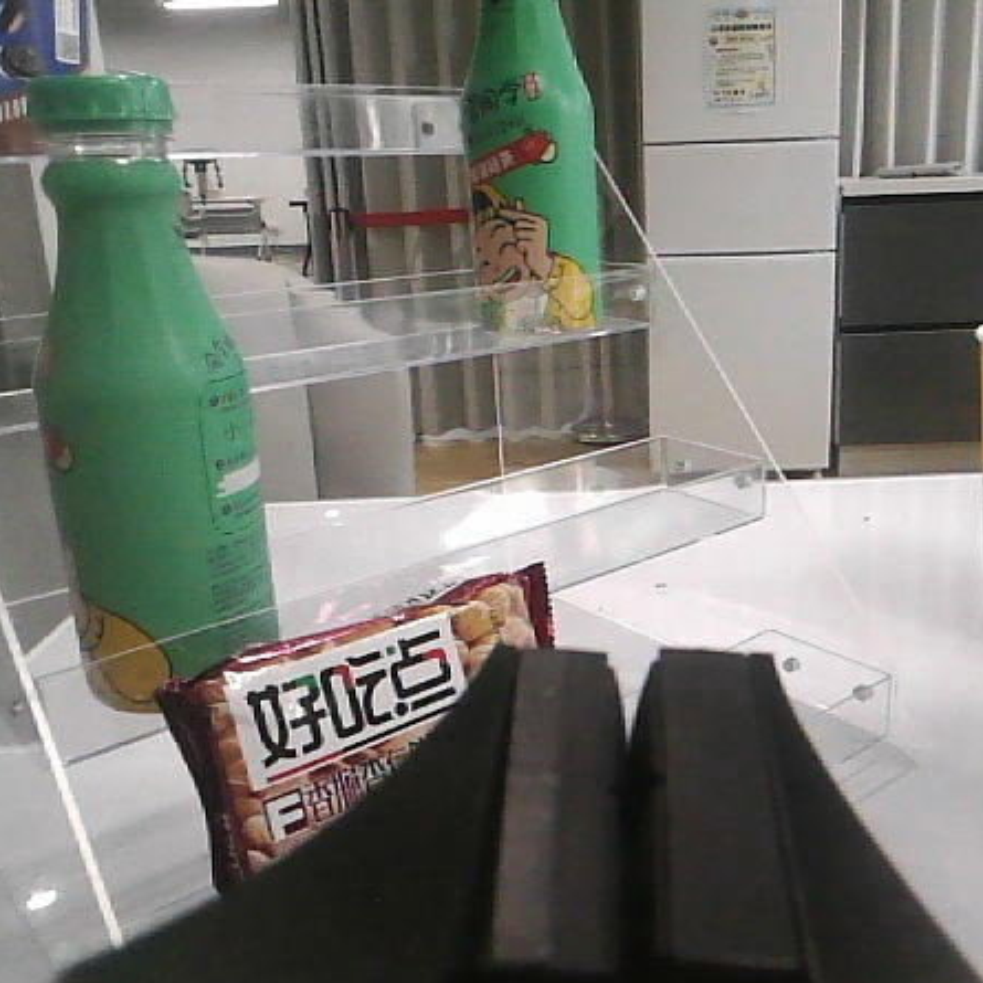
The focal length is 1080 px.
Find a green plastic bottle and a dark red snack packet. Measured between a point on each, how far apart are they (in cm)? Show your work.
Green plastic bottle: at (142, 385), depth ≈ 34.3 cm
Dark red snack packet: at (290, 727), depth ≈ 34.5 cm
Gap across the image ≈ 11.8 cm
Depth gap = 34.5 − 34.3 = 0.2 cm
Distance = √(gap across the image² + depth gap²) = √(11.8² + 0.2²) = 11.8 cm
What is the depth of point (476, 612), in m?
0.39
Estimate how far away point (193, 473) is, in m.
0.36
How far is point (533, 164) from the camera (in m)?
0.52
